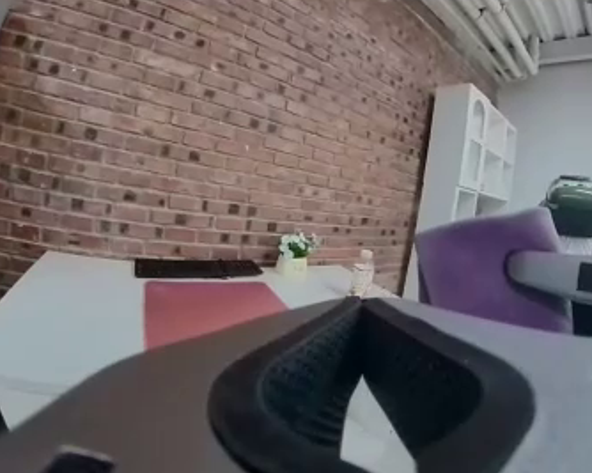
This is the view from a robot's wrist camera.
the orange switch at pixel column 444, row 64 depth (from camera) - no orange switch visible
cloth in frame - yes
